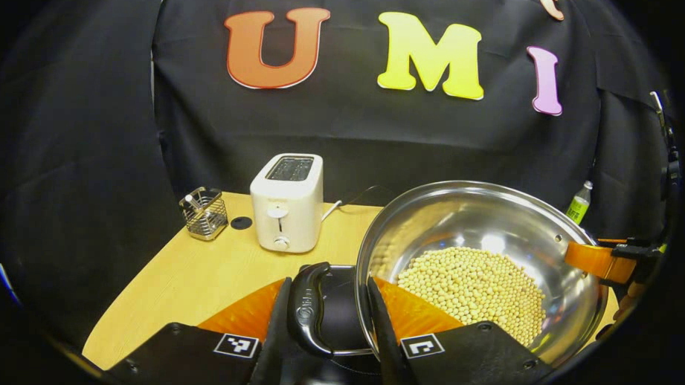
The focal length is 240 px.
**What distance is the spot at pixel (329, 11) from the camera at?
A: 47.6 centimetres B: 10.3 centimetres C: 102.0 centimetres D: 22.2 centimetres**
A

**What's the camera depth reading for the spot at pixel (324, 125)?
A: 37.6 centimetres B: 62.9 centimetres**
B

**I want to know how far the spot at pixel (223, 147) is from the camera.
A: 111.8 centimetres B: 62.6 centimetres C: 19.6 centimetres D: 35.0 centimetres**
B

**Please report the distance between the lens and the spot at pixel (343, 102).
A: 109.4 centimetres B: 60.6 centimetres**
B

